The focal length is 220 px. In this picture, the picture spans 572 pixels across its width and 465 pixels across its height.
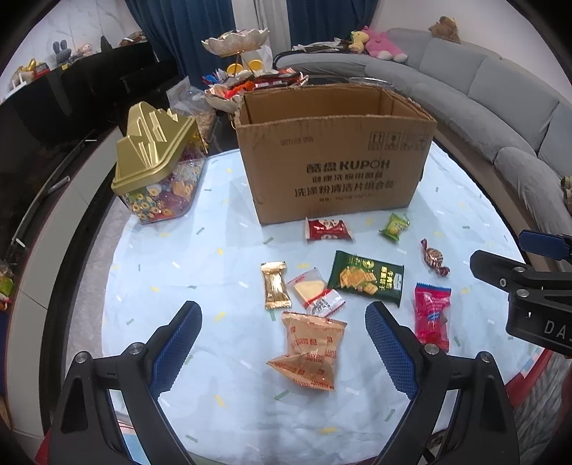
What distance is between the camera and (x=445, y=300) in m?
0.186

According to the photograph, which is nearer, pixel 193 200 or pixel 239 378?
pixel 239 378

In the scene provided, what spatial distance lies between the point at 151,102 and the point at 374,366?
7.199 ft

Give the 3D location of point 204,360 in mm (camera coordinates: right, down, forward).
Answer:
(-87, 129, 206)

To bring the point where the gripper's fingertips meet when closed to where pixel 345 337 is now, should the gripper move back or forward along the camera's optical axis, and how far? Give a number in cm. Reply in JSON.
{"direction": "forward", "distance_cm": 7.8}

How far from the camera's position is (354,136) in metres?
0.201

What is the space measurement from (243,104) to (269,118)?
0.058 metres

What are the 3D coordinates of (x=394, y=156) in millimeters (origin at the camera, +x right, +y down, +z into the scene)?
(132, -103, 222)

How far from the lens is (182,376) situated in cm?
19.5

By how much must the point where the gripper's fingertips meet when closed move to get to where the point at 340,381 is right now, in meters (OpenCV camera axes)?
(0.057, 0.102, 0.051)

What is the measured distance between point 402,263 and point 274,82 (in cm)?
48.4

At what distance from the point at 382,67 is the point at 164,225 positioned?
71.25 inches

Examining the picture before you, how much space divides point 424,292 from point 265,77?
2.161 ft

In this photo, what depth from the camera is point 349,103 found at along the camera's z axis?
0.294 metres

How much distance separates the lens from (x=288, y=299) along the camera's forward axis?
0.238 metres

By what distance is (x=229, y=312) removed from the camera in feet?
0.783

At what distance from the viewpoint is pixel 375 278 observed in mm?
232

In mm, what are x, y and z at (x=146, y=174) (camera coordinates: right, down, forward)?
(-199, -100, 265)

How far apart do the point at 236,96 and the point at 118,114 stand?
1.452 meters

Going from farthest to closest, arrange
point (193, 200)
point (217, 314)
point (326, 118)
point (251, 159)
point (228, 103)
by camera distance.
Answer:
point (228, 103), point (193, 200), point (217, 314), point (251, 159), point (326, 118)

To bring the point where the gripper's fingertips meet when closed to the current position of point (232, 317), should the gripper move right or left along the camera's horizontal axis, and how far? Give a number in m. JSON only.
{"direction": "left", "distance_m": 0.058}

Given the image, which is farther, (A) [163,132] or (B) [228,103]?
(B) [228,103]

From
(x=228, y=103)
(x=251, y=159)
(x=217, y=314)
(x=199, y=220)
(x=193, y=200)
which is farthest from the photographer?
(x=228, y=103)

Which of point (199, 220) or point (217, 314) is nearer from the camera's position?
point (217, 314)

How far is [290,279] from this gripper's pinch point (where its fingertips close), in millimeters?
127

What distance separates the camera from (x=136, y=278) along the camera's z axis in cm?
27.8

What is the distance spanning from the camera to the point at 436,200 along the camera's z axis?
0.999 ft
